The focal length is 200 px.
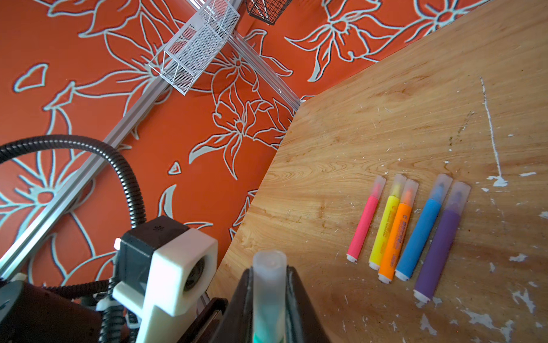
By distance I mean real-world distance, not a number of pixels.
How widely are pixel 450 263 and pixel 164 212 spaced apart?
2.048 feet

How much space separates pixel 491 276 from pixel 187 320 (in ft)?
0.880

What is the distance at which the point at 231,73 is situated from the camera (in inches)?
28.22

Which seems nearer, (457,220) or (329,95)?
(457,220)

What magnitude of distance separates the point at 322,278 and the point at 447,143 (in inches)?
10.34

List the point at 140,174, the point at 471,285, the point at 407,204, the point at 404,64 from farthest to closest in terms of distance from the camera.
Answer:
the point at 140,174
the point at 404,64
the point at 407,204
the point at 471,285

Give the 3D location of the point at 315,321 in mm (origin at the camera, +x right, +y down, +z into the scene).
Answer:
(13, 45, 65)

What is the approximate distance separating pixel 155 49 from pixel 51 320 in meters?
0.676

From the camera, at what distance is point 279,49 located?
687 mm

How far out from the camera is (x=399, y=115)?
0.382 m

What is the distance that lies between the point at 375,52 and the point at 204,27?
0.483 meters

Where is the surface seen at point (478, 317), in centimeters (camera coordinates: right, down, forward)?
(18.3, 12.2, 18.7)

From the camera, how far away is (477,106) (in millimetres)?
282

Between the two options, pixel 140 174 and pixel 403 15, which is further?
pixel 140 174

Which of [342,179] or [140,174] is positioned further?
[140,174]

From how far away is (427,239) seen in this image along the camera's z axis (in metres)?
0.245

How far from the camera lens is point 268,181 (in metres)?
0.655

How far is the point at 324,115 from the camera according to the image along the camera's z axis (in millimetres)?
613

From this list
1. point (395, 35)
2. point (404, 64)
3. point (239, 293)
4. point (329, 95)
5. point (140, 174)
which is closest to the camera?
point (239, 293)

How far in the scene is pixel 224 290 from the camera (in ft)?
1.697

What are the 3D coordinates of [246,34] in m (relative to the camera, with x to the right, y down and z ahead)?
(-0.099, -0.463, 0.698)

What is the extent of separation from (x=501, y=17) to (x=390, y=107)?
193mm

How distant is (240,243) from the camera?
582 millimetres
